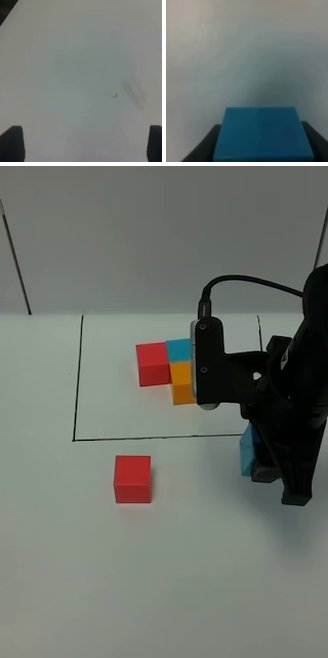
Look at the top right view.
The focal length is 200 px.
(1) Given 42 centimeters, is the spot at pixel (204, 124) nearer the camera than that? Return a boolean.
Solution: true
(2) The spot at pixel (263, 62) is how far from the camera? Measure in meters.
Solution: about 0.223 meters
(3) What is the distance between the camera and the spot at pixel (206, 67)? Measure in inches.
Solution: about 8.4 inches
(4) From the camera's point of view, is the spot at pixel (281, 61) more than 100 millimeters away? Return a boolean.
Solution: true
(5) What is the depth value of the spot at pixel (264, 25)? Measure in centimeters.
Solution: about 21.6 centimeters
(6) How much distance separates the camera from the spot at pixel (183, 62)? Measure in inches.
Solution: about 8.3 inches
